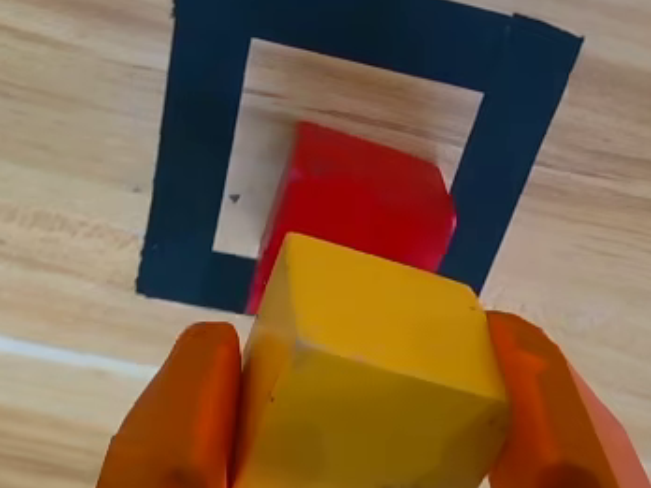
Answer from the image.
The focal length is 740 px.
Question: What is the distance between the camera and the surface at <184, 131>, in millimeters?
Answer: 203 mm

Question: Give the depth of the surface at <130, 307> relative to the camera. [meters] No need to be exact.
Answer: 0.23 m

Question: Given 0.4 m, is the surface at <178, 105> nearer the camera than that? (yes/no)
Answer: yes

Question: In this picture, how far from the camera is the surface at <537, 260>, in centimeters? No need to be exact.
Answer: 22 cm

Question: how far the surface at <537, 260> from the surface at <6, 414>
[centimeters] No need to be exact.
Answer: 18 cm

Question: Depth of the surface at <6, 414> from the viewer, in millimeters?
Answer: 246 mm

